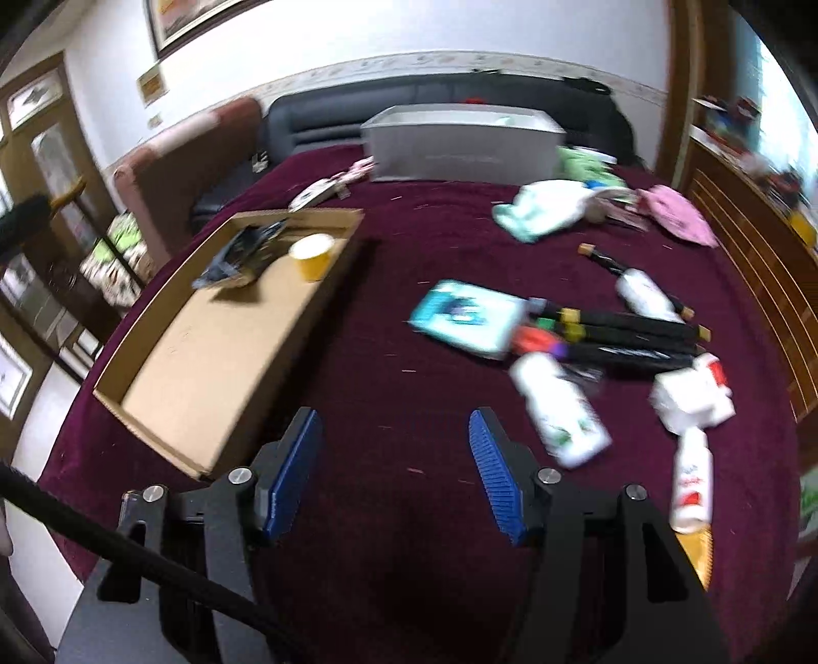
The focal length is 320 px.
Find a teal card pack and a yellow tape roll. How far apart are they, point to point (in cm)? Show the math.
Teal card pack: pixel (468, 317), depth ≈ 23.0 cm
Yellow tape roll: pixel (313, 258), depth ≈ 29.0 cm
Difference across the image ≈ 14.5 cm
Depth difference = 29.0 - 23.0 = 6.0 cm
Straight-line distance = sqrt(difference across the image^2 + depth difference^2) = sqrt(14.5^2 + 6.0^2) = 15.7 cm
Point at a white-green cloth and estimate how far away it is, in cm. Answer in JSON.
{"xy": [542, 207], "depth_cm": 32.4}
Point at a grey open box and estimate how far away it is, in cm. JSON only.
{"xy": [460, 148], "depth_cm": 37.8}
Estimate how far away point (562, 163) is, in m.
0.43
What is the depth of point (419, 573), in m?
0.14
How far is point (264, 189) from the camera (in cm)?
49.6
